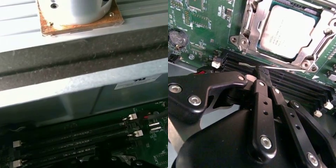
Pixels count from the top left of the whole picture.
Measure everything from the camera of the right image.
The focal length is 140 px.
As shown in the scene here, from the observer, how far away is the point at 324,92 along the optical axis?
0.562ft

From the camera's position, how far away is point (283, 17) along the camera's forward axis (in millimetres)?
118

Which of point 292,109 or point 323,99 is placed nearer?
point 292,109

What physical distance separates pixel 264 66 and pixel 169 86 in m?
0.110

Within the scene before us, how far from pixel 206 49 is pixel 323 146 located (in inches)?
6.08

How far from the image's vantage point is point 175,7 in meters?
0.141

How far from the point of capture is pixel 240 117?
81 millimetres

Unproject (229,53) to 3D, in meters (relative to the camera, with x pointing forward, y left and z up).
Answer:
(0.161, 0.026, 0.036)

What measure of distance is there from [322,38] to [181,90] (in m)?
0.123

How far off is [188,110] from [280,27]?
103 mm

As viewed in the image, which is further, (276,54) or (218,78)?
(276,54)

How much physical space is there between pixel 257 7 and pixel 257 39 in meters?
0.030

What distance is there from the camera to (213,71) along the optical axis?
16.9 centimetres

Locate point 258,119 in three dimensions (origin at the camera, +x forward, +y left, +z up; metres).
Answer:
(0.075, -0.003, -0.019)

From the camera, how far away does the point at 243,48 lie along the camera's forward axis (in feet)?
0.502

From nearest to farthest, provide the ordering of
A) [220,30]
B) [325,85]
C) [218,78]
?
[218,78] → [220,30] → [325,85]

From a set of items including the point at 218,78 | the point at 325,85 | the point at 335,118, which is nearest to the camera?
the point at 218,78

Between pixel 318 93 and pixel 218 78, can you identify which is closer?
pixel 218 78

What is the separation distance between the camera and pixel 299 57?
0.143m

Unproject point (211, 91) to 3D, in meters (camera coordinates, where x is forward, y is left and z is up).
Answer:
(0.089, 0.026, -0.005)

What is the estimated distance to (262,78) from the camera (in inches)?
5.25

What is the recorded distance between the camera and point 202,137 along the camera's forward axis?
6.1 cm

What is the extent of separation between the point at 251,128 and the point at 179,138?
3.4 centimetres
